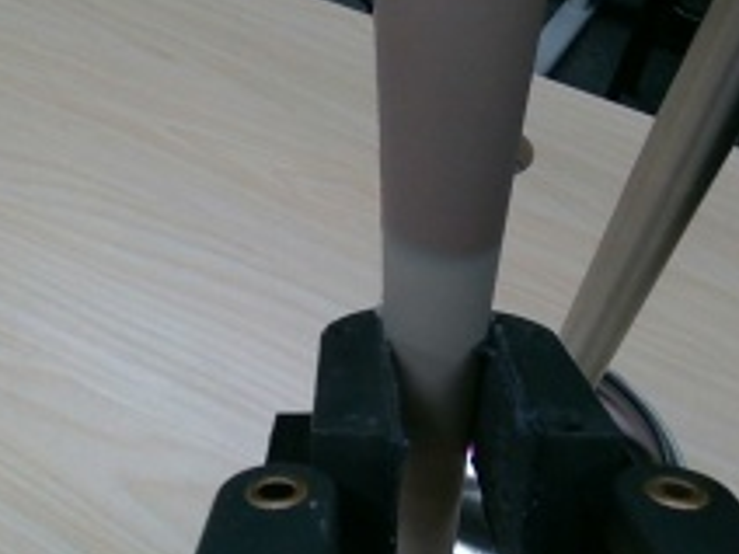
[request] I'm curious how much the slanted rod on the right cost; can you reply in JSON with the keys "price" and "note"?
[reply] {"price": null, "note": "The price can't be told from the photo."}
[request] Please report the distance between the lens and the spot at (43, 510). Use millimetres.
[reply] 293
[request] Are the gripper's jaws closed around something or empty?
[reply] They are closed around a pale, rod-like object.
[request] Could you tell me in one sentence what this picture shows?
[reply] A dark gripper holds a pale, rod-like object above a light wood-grain surface, with another long rod slanting off to the right.
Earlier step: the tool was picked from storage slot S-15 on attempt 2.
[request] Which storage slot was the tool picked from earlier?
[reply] Slot S-15
